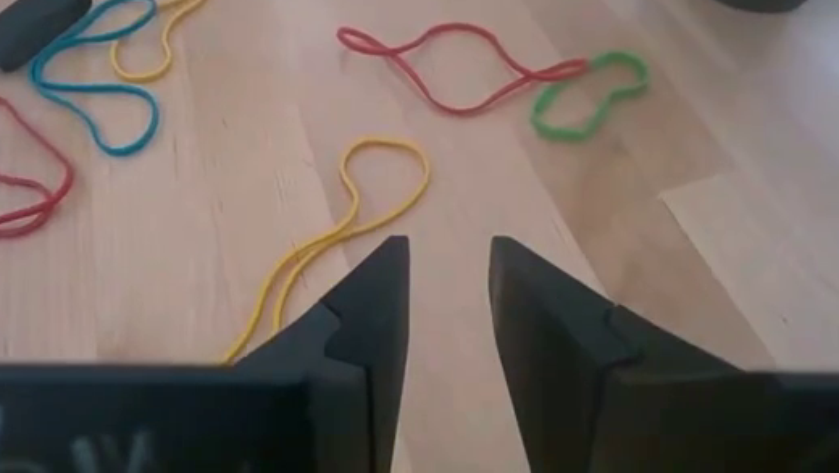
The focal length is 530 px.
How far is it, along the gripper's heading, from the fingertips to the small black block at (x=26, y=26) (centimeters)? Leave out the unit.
16.8

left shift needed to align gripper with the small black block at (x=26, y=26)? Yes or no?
yes

